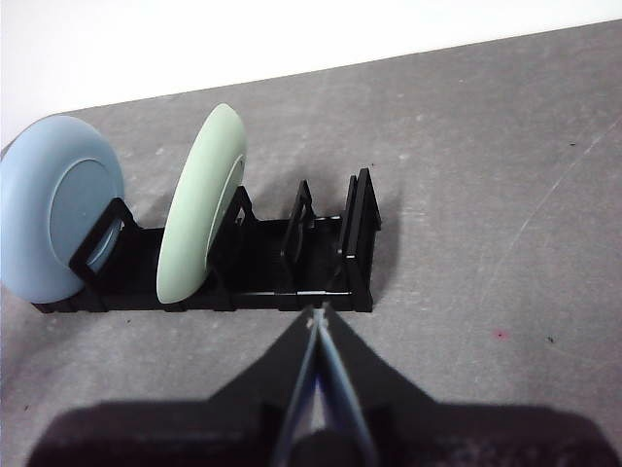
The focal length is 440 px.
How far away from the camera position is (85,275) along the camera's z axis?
0.471 m

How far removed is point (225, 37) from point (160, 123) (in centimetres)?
19.3

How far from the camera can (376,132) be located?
0.607m

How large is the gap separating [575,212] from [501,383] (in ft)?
0.641

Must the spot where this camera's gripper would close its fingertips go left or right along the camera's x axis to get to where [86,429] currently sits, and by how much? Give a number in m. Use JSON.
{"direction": "left", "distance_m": 0.028}

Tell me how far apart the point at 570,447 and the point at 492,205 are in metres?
0.438

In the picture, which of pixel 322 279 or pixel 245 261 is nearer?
pixel 322 279

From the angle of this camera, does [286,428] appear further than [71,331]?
No

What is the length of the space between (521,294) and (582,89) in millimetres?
329

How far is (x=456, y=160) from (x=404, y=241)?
13.8cm

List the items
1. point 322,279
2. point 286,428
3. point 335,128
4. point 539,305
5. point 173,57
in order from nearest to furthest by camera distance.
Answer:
1. point 286,428
2. point 539,305
3. point 322,279
4. point 335,128
5. point 173,57

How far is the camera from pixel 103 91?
91.5cm

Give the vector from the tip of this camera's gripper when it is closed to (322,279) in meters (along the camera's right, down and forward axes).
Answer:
(0.003, 0.021, 0.300)

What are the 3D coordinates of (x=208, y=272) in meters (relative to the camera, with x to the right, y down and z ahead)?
(-0.107, 0.040, 0.424)

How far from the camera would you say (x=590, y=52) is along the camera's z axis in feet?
1.983

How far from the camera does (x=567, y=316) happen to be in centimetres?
35.7

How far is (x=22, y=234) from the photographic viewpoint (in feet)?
1.286

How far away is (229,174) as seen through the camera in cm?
38.4

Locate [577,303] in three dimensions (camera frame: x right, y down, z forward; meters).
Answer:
(0.213, 0.058, 0.362)

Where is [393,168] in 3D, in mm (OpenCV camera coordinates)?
(92, -79, 545)

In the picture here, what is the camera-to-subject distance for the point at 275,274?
1.491 ft

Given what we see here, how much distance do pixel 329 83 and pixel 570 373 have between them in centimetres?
57.3

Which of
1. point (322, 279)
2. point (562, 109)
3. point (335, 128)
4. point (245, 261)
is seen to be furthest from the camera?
point (335, 128)

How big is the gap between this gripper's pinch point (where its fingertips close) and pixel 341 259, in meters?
0.235

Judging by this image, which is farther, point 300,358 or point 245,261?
point 245,261

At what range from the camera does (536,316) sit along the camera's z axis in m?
0.363

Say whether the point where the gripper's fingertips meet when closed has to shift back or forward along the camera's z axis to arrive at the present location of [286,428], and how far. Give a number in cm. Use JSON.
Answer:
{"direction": "back", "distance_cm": 5.6}
